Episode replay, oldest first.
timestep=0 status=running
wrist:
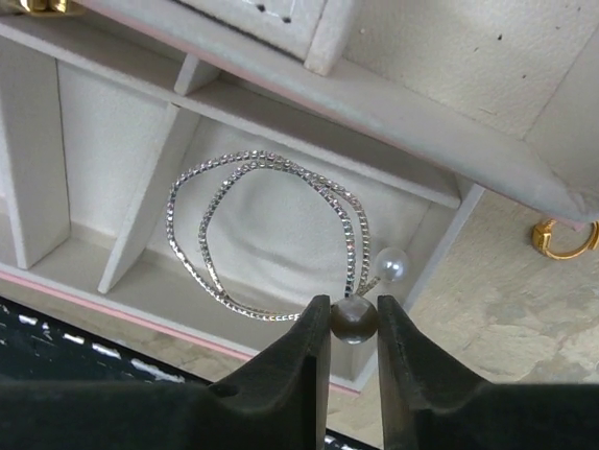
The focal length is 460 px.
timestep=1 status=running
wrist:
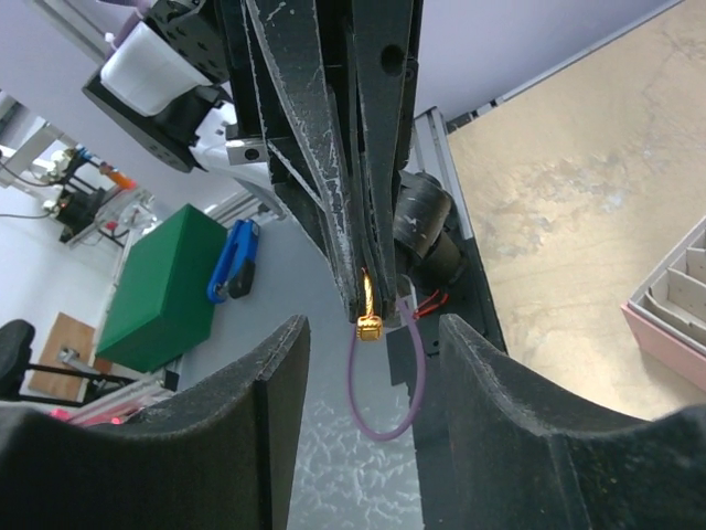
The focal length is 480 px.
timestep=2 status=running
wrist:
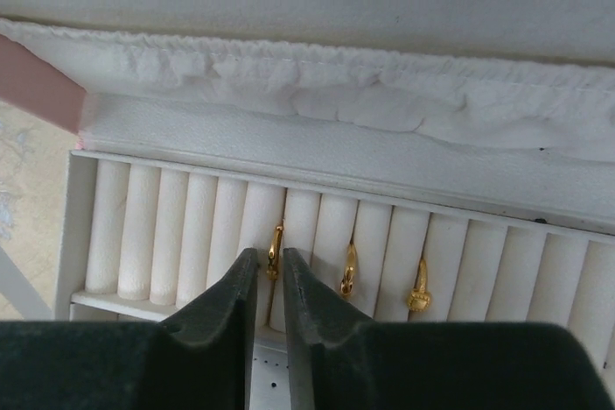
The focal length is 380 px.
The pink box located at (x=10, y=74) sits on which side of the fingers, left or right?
left
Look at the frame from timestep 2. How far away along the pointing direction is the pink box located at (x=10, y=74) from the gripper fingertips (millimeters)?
25
